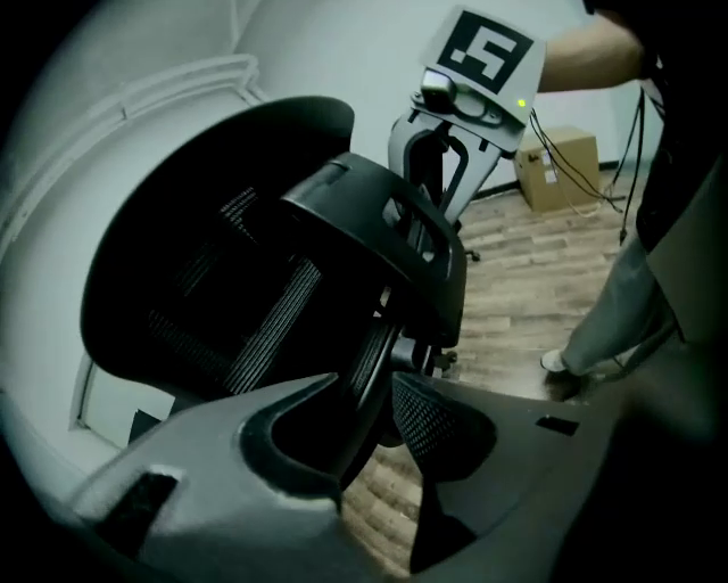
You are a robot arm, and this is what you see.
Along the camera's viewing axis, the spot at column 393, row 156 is 14.5 cm out.
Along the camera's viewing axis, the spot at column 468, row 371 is 80.6 cm out.
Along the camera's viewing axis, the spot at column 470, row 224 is 155.2 cm out.
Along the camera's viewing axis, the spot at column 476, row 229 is 146.1 cm out.
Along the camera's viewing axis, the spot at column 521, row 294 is 84.2 cm out.
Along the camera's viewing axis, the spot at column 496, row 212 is 140.2 cm out.
